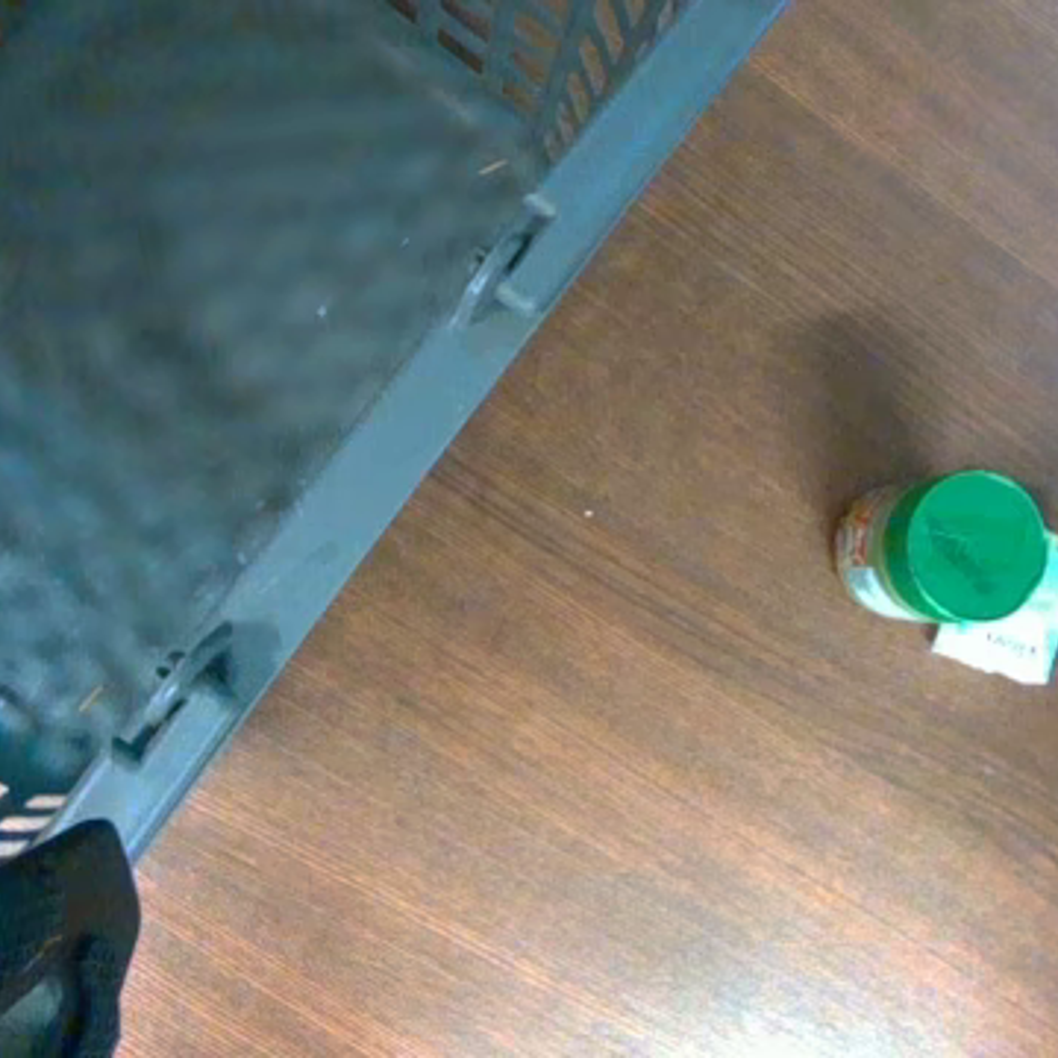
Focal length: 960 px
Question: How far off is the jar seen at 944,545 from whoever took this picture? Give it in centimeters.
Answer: About 40.6 cm

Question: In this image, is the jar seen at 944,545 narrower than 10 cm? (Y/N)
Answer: Y

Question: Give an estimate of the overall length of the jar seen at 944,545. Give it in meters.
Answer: About 0.095 m

